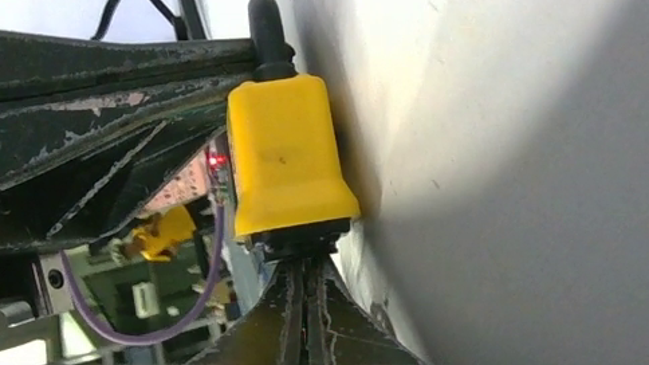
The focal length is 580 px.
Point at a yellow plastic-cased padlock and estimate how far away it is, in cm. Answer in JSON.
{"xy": [294, 192], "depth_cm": 13.0}
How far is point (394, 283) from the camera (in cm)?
13.0
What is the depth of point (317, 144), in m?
0.134
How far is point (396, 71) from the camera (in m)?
0.101
